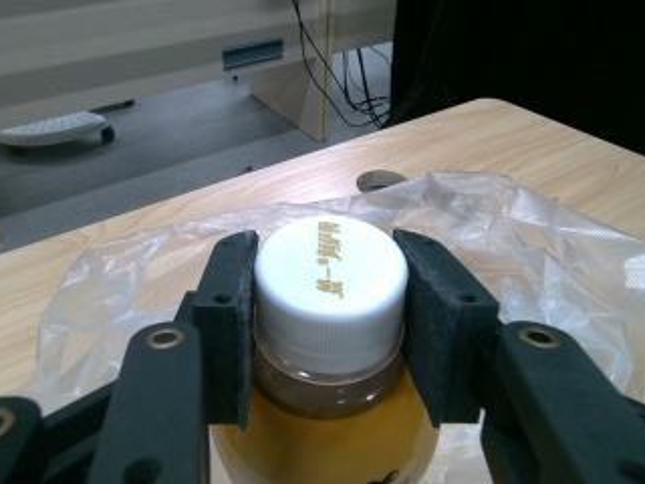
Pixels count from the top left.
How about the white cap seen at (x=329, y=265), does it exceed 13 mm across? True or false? true
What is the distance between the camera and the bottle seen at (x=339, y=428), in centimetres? Close to 8.6 cm.
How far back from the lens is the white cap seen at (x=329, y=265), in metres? Estimated at 0.091 m.
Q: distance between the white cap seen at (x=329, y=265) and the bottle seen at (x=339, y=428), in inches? roughly 1.3 in
